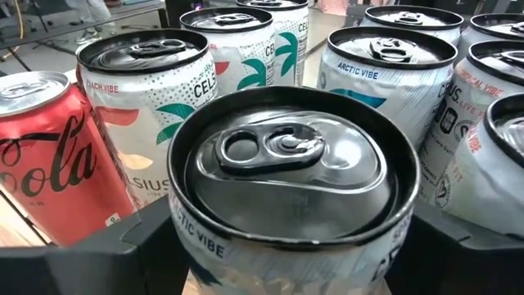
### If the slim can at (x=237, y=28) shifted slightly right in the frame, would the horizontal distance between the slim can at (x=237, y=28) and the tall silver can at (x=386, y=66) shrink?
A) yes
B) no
A

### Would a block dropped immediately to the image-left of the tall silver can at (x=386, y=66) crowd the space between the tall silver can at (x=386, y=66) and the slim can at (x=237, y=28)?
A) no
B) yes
B

